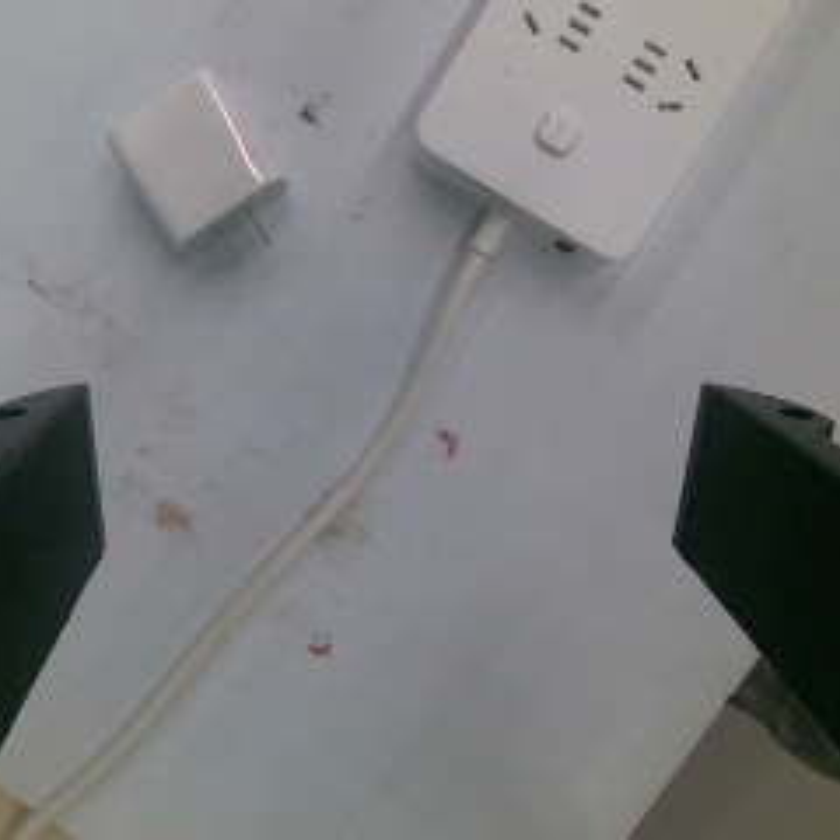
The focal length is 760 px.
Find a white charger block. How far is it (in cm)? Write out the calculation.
Position in the image: (201, 166)
Edge pixels: (154, 98), (233, 218)
Span in the image = √((233 − 154)² + (218 − 98)²) = 144 px
Physical span ≈ 5.0 cm
Distance = focal length × physical span / span in the image = 760 × 5.0 / 144 = 26.4 cm
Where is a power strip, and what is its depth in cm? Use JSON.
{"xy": [586, 85], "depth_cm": 25.3}
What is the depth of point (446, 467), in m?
0.29
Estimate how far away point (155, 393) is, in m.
0.30
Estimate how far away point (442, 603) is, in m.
0.30
